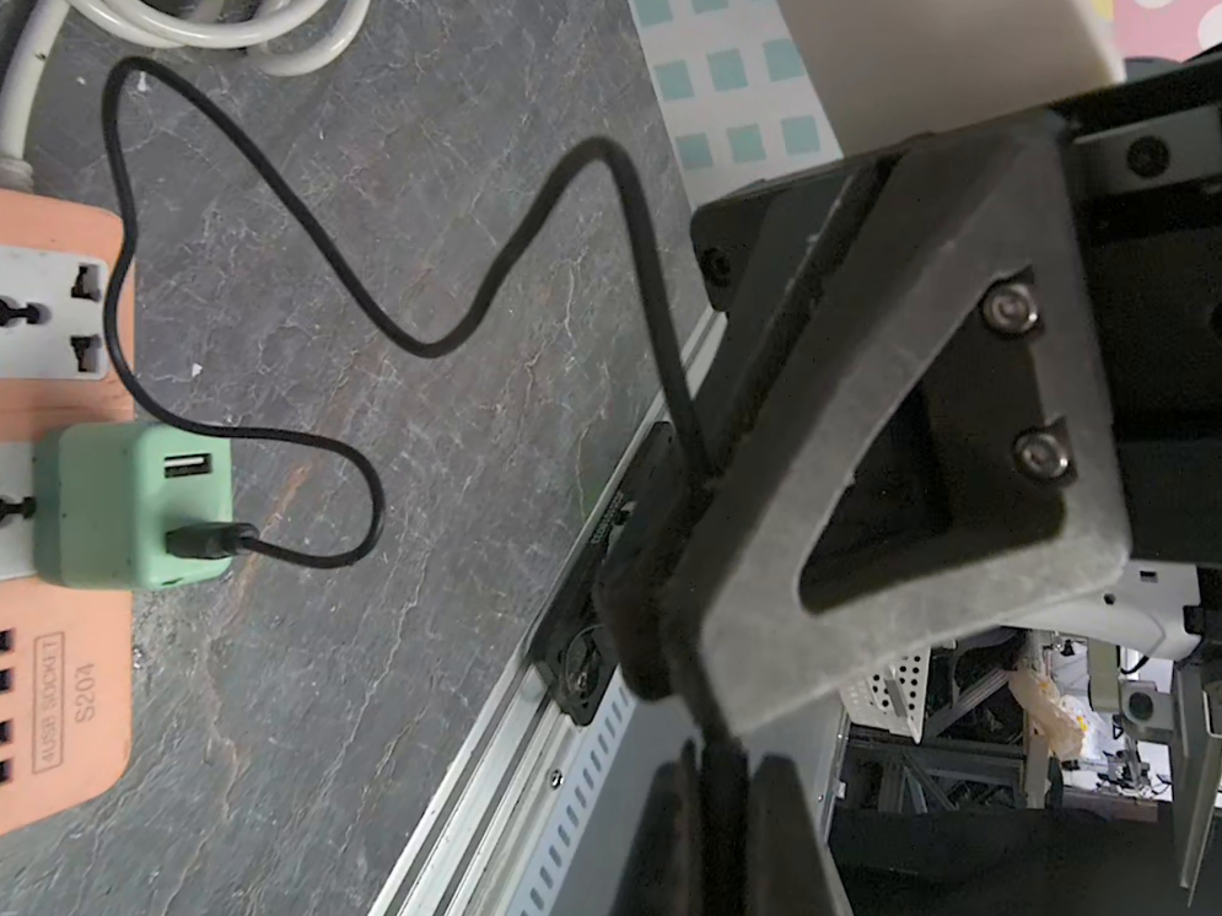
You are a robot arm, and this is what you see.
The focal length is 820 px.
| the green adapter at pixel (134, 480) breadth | 2.0 inches. |
